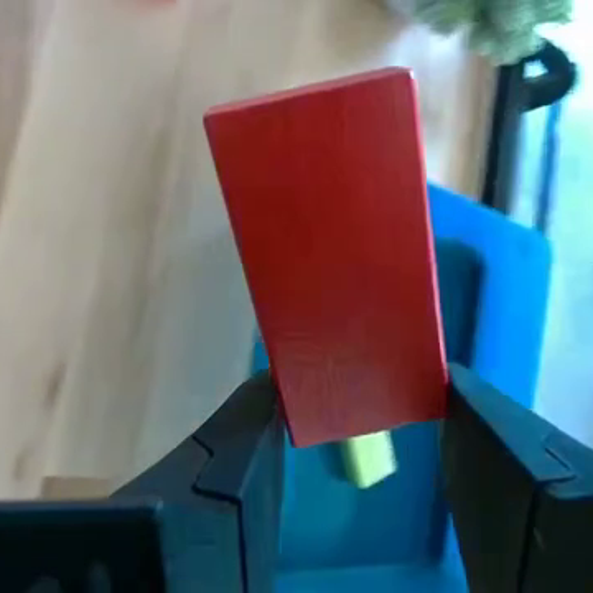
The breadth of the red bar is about 3.1 centimetres.
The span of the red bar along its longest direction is 6.1 centimetres.
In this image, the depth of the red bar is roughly 8.7 centimetres.
